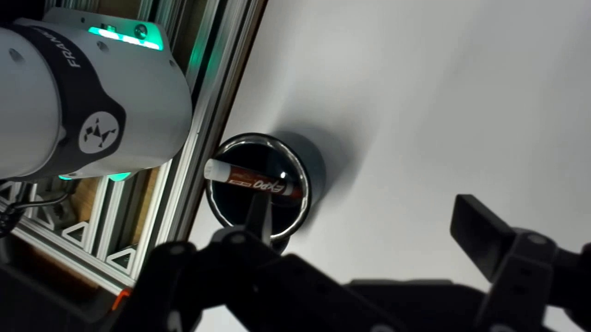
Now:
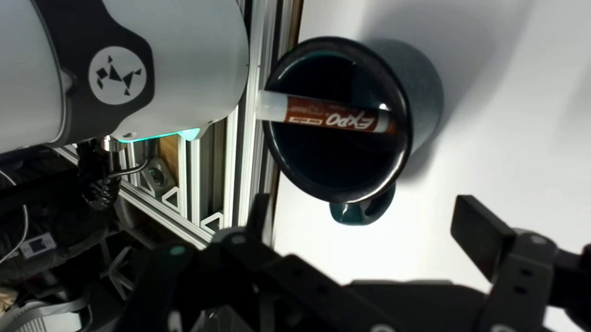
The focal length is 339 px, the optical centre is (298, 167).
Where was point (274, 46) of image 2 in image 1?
[211, 120]
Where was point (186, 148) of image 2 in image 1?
[107, 188]
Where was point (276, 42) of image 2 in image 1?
[213, 117]
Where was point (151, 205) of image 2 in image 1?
[46, 238]
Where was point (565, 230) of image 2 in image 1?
[388, 267]
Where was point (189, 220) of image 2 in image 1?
[93, 255]
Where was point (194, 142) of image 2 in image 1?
[118, 184]
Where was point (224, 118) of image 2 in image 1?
[155, 167]
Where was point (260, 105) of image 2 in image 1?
[211, 169]
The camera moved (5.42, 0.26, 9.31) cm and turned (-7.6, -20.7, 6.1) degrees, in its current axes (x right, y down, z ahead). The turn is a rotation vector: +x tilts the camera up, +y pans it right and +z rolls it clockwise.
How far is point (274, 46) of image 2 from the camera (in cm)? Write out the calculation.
In image 1: (211, 120)
Lens distortion: small
Without the rotation = (211, 120) rotated by (7.6, 20.7, -6.1) degrees = (328, 78)
Disparity in x = 328 - 274 = 54 px
Pixels from centre = 328 - 298 = 30 px
Depth = (focal length * move right - pixels from centre * move ahead) / disparity = (339 * 5.42 - 30 * 9.31) / 54 = (1837.38 - 279.3) / 54 = 1558.08 / 54 = 28.9 cm
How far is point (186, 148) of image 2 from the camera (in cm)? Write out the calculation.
In image 1: (107, 188)
Lens distortion: small
Without the rotation = (107, 188) rotated by (7.6, 20.7, -6.1) degrees = (247, 154)
Disparity in x = 247 - 186 = 61 px
Pixels from centre = 247 - 298 = -51 px
Depth = (focal length * move right - pixels from centre * move ahead) / disparity = (339 * 5.42 - (-51) * 9.31) / 61 = (1837.38 - (-474.81)) / 61 = 2312.19 / 61 = 37.9 cm
